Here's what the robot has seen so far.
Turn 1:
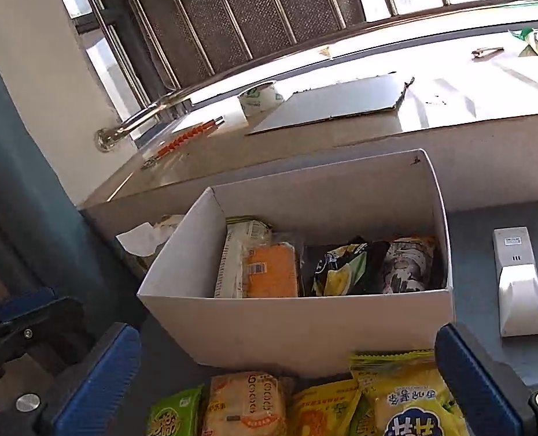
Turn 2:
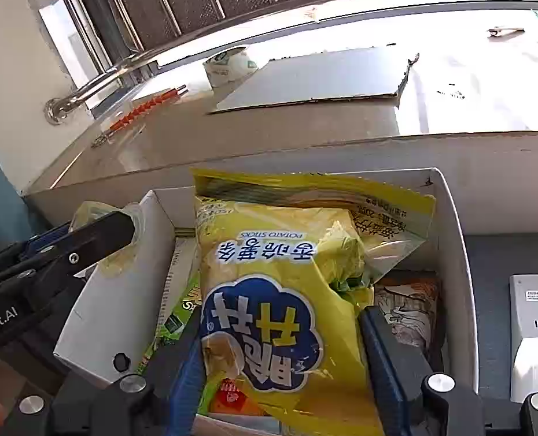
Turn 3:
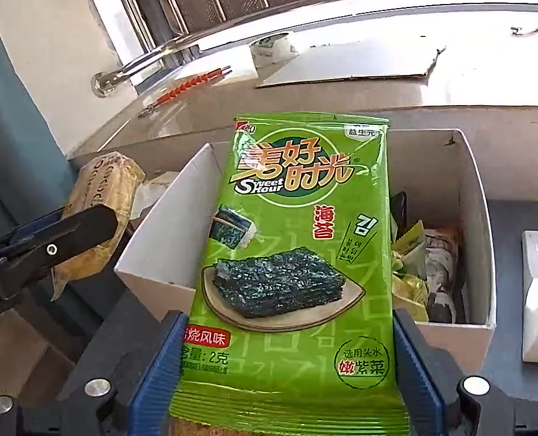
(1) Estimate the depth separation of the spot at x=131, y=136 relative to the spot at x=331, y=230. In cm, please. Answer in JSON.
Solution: {"value_cm": 46.8}
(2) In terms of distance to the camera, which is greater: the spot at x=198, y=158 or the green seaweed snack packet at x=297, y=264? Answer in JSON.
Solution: {"value": "spot at x=198, y=158"}
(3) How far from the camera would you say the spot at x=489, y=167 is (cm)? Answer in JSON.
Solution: {"value_cm": 33.8}
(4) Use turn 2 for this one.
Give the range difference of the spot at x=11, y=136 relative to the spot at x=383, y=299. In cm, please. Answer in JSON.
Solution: {"value_cm": 32.6}
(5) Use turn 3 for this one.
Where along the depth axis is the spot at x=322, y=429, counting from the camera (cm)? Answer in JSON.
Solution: {"value_cm": 9.8}
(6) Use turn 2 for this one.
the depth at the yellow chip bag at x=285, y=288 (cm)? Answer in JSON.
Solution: {"value_cm": 9.7}
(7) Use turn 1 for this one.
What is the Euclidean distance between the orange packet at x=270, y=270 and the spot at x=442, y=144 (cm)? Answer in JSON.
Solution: {"value_cm": 25.5}
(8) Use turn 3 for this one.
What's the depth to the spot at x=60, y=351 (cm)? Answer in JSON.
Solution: {"value_cm": 93.0}
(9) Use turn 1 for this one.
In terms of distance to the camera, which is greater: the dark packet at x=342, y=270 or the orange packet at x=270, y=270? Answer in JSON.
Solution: {"value": "orange packet"}
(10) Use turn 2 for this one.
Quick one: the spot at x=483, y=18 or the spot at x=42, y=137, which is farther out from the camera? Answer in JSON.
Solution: {"value": "spot at x=42, y=137"}
